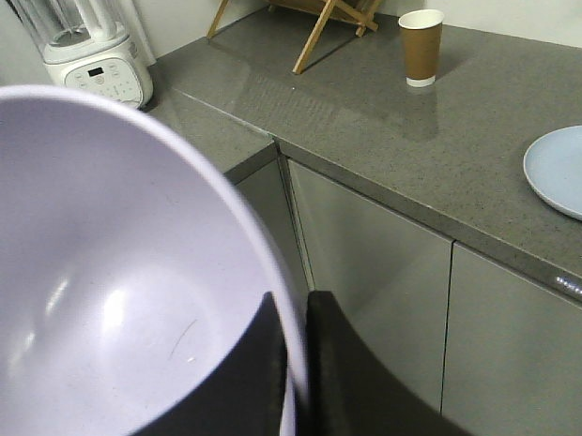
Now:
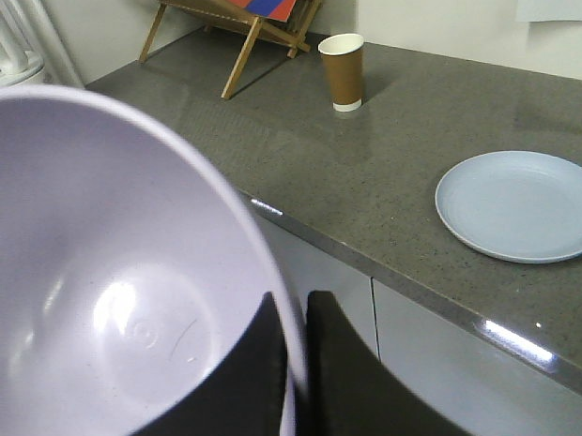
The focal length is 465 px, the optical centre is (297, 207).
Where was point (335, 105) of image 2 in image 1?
[409, 80]
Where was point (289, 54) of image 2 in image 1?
[357, 33]
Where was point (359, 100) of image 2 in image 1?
[433, 76]
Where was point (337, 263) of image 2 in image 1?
[417, 227]
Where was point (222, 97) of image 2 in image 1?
[293, 72]
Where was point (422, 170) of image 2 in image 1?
[504, 142]
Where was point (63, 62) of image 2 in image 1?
[138, 35]
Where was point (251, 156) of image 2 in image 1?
[327, 126]
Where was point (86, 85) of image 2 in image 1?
[157, 59]
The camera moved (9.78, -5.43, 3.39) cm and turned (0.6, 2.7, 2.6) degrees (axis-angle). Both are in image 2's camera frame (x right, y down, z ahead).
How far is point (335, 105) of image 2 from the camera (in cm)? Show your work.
Match in image 1: (409, 80)
Lens distortion: small
Corrected for the turn = (409, 80) rotated by (-0.6, -2.7, -2.6) degrees = (380, 82)
Disparity in x = 380 − 335 = 45 px
Pixels from centre = 380 − 297 = 83 px
Depth = (focal length × move right − pixels from centre × move ahead) / disparity = (465 × 9.78 − 83 × 3.39) / 45 = (4547.7 − 281.37) / 45 = 4266.33 / 45 = 94.8 cm
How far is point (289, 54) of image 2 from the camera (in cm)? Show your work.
Match in image 1: (357, 33)
Lens distortion: small
Corrected for the turn = (357, 33) rotated by (-0.6, -2.7, -2.6) degrees = (327, 37)
Disparity in x = 327 − 289 = 38 px
Pixels from centre = 327 − 297 = 30 px
Depth = (focal length × move right − pixels from centre × move ahead) / disparity = (465 × 9.78 − 30 × 3.39) / 38 = (4547.7 − 101.7) / 38 = 4446 / 38 = 117.0 cm
